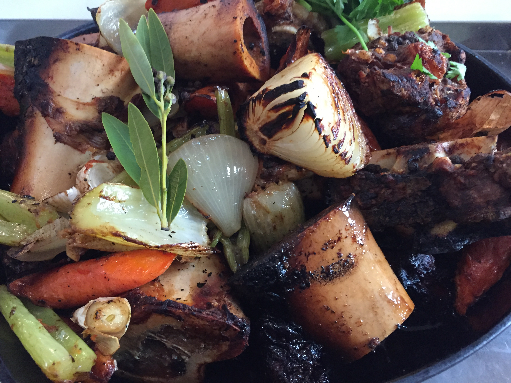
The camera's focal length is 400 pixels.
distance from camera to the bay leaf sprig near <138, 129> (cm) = 20.9
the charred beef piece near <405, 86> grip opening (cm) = 7.6
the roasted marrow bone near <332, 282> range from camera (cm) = 23.3
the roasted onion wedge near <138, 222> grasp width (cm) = 3.2
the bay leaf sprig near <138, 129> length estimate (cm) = 11.9
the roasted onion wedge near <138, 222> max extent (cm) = 7.7
